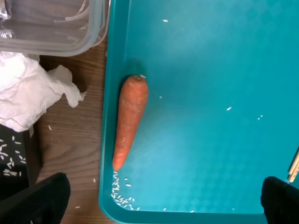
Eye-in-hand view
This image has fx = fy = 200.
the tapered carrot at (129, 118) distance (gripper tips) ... 134 mm
